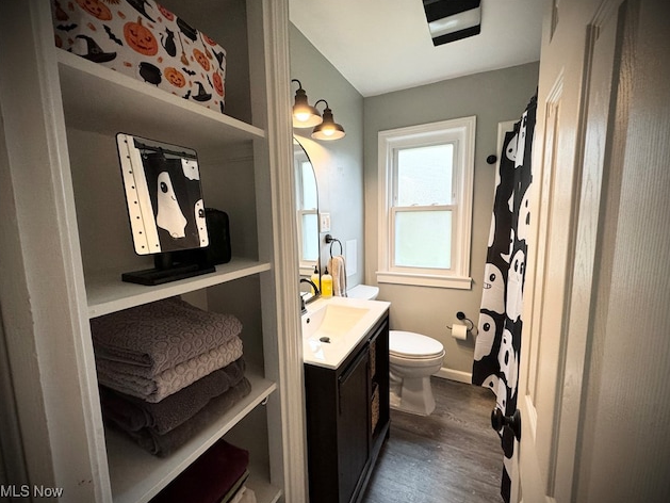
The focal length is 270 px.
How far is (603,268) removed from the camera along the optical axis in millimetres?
359

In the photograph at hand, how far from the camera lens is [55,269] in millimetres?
386

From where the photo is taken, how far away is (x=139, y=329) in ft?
2.01

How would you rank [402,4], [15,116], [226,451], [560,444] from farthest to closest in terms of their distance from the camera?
[402,4] > [226,451] > [560,444] > [15,116]

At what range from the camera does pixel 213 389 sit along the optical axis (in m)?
0.68

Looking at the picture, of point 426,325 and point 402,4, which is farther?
point 426,325

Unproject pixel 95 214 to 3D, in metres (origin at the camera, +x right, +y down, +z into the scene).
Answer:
(-0.63, -0.10, 0.72)

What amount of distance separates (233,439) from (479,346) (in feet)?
6.06

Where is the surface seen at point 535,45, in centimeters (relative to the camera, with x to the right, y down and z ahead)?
(126, -130, 169)

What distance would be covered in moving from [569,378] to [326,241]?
156 cm

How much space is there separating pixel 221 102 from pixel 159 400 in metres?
0.71

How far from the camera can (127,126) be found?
2.18 feet

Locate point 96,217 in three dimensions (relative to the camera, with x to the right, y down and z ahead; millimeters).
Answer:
(-631, -89, 727)

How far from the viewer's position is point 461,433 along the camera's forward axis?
1787 millimetres

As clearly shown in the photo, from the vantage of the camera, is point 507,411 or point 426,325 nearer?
point 507,411

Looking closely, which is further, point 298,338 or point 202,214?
point 298,338

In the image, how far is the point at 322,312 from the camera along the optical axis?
1597 millimetres

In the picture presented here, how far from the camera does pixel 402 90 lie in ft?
7.35

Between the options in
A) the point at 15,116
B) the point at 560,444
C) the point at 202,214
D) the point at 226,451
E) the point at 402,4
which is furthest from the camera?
the point at 402,4

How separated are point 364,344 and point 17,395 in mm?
1075

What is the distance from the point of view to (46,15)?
36 cm

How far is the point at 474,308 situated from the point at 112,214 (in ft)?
7.78
